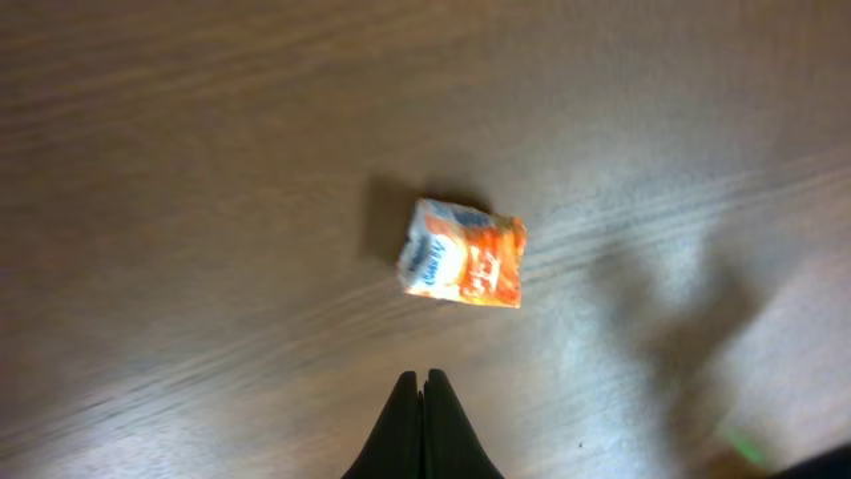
(1) Would the snack packet at 462,253 go between two walls 4in apart? Reply YES or NO.
Solution: YES
